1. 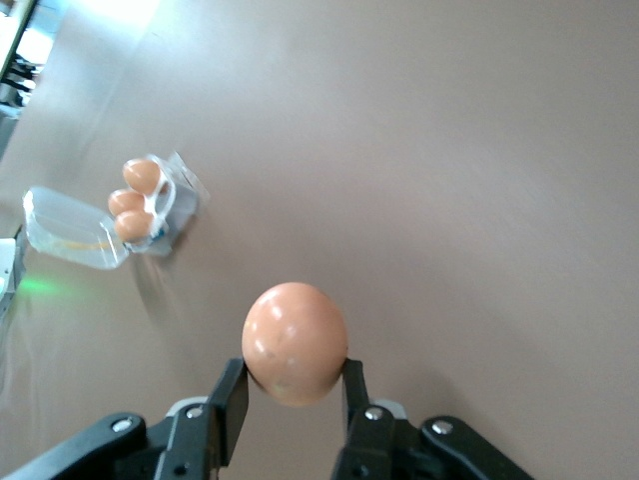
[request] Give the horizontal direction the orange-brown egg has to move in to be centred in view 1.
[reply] right
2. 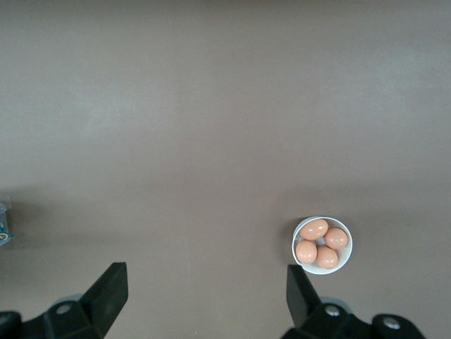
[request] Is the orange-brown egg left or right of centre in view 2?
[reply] right
